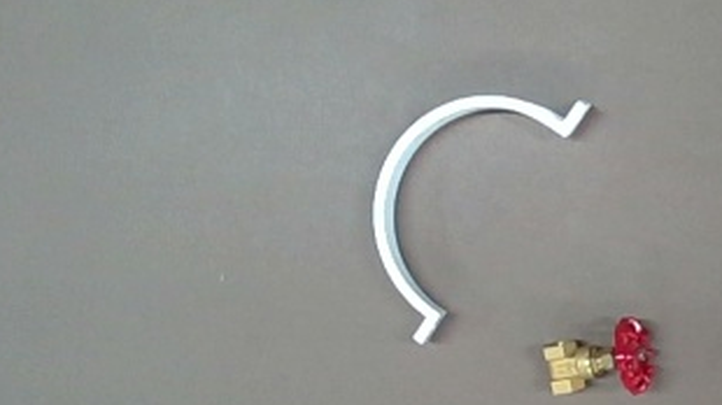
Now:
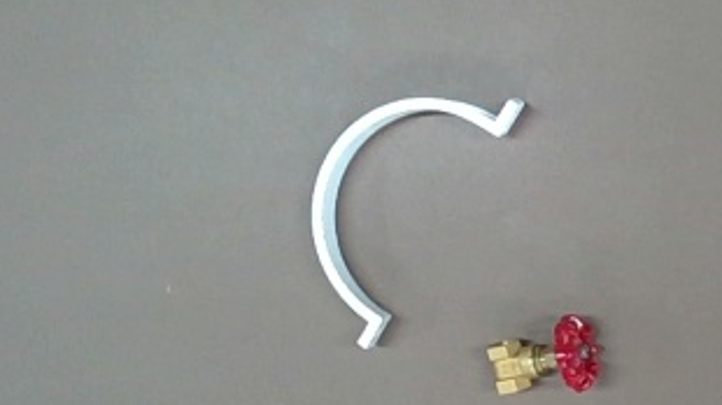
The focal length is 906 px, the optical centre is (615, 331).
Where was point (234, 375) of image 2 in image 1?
[284, 367]
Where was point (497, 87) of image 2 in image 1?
[564, 88]
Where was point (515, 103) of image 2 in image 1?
[582, 105]
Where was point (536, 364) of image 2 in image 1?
[593, 365]
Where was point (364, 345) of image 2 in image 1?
[419, 340]
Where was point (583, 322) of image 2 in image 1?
[641, 325]
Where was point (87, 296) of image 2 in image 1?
[139, 282]
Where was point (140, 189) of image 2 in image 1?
[199, 176]
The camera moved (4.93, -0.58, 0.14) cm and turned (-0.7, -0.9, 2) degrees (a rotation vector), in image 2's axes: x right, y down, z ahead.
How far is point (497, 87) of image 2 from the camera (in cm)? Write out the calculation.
Same point in image 1: (564, 88)
Lens distortion: small
Corrected for the turn = (564, 88) rotated by (0.7, 0.9, -2) degrees = (569, 78)
Shift in x = 569 - 497 = 72 px
Pixels from centre = 569 - 615 = -46 px
Depth = (focal length * move right - pixels from centre * move ahead) / shift = (906 * 4.93 - (-46) * 0.14) / 72 = (4466.58 - (-6.44)) / 72 = 4473.02 / 72 = 62.1 cm
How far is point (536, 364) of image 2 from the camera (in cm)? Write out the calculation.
Same point in image 1: (593, 365)
Lens distortion: small
Corrected for the turn = (593, 365) rotated by (0.7, 0.9, -2) degrees = (608, 354)
Shift in x = 608 - 536 = 72 px
Pixels from centre = 608 - 615 = -7 px
Depth = (focal length * move right - pixels from centre * move ahead) / shift = (906 * 4.93 - (-7) * 0.14) / 72 = (4466.58 - (-0.98)) / 72 = 4467.56 / 72 = 62.0 cm
